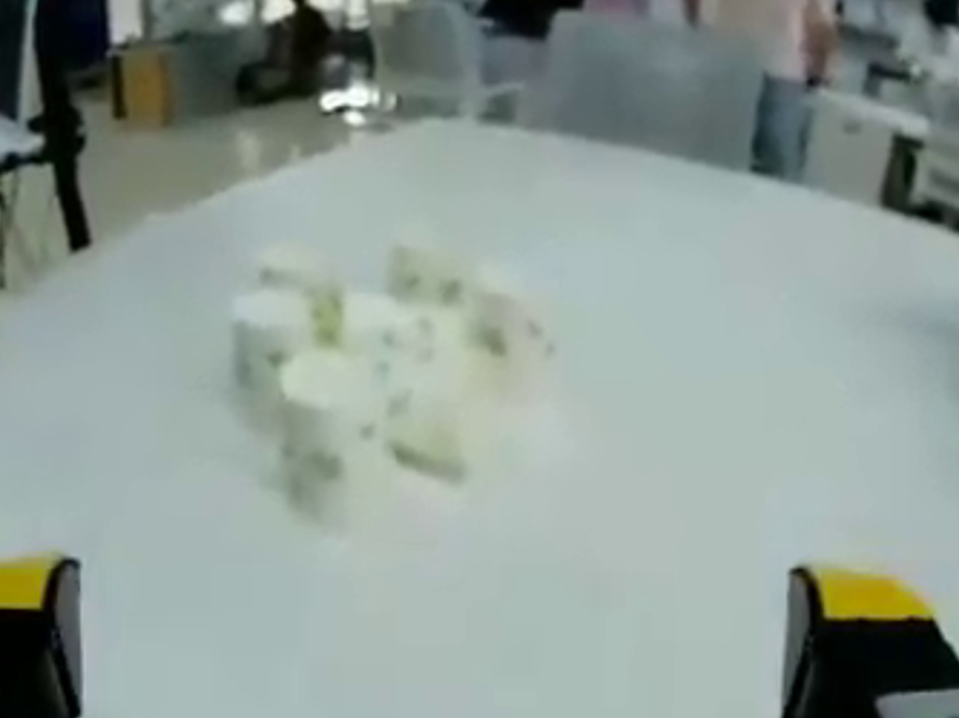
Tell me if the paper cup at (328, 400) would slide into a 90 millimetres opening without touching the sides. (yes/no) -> Yes
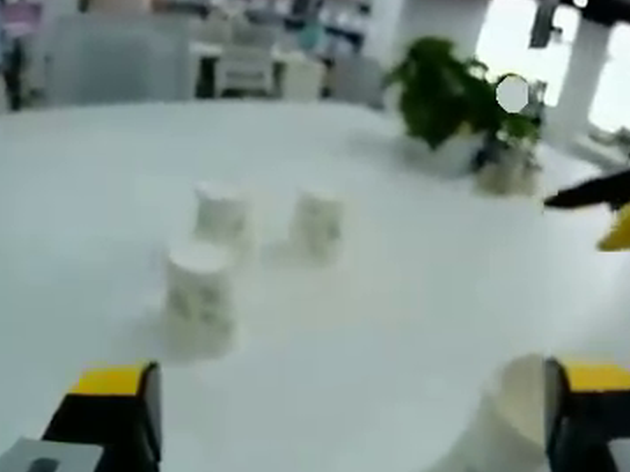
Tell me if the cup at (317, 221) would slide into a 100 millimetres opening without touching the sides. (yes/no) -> Yes
